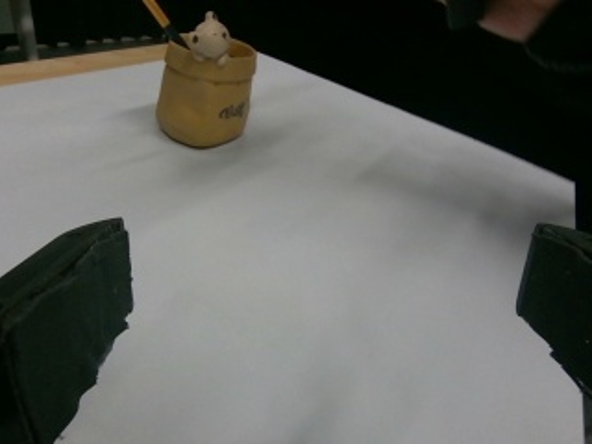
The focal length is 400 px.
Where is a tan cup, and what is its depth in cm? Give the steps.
Pixel: (204, 102)
Endpoints: (161, 85), (249, 98)
Apparent size = √((249 − 161)² + (98 − 85)²) = 89 px
Real size ≈ 7.5 cm
Depth = focal length × real size ÷ apparent size = 400 × 7.5 ÷ 89 = 33.7 cm
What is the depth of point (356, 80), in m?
0.657
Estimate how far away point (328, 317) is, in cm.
23.2
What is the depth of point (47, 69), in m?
0.464
